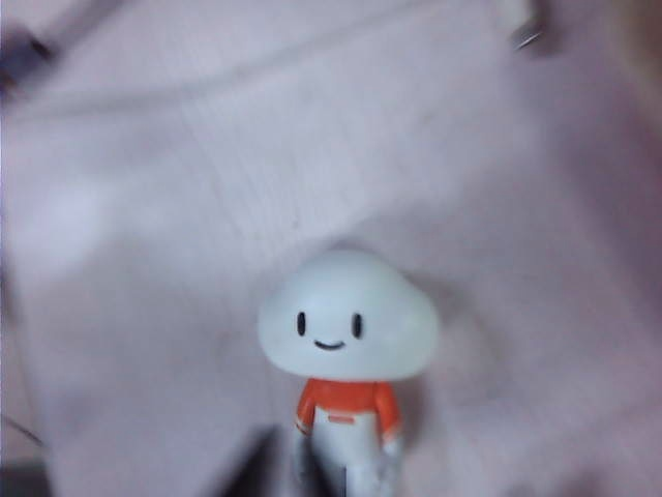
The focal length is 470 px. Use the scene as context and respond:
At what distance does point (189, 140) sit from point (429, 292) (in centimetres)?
12.5

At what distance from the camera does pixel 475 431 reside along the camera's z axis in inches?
5.95

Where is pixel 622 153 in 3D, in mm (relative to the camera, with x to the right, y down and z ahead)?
(95, -31, 158)

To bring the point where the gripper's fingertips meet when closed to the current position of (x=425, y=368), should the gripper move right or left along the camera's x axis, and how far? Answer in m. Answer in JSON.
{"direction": "right", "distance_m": 0.039}

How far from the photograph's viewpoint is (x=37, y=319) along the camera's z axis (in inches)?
8.20

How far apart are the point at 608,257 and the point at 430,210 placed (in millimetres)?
59

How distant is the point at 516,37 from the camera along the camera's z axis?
0.18 meters

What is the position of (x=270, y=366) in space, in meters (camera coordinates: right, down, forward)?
(-0.025, 0.044, 0.174)

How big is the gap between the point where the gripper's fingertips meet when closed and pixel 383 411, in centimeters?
5.4

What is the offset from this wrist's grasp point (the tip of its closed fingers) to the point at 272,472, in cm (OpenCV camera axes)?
(-1.4, 4.2, 7.0)

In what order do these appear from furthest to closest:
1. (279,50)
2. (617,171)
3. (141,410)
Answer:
(279,50) → (141,410) → (617,171)

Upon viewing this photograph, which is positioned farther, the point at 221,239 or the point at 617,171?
the point at 221,239

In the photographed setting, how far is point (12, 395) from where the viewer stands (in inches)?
7.88

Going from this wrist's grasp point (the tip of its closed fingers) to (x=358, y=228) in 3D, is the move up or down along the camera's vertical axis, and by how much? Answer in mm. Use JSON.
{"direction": "up", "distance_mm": 44}

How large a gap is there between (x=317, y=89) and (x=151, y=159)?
8.1 cm

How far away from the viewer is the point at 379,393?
5.66 inches

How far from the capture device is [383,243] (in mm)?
173

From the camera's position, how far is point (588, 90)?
0.17 metres

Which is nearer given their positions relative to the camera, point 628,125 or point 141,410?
point 628,125

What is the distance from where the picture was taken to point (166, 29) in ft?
0.75

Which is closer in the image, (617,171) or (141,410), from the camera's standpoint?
(617,171)

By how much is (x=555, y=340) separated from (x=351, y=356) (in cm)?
6.8

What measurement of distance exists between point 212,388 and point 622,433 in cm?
13.7

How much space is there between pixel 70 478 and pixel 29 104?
182 mm

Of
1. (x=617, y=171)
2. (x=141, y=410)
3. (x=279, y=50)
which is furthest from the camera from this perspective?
(x=279, y=50)

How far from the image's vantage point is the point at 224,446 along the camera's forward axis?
0.17 meters

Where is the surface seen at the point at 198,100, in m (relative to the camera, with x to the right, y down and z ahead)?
(-0.063, -0.066, 0.213)
